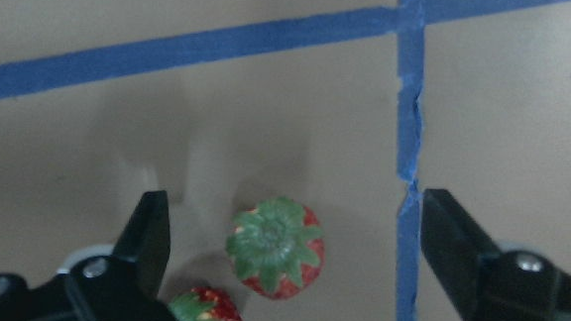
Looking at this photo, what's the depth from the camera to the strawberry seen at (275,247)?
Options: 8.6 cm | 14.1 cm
14.1 cm
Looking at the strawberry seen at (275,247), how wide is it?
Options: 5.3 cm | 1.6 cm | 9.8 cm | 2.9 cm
2.9 cm
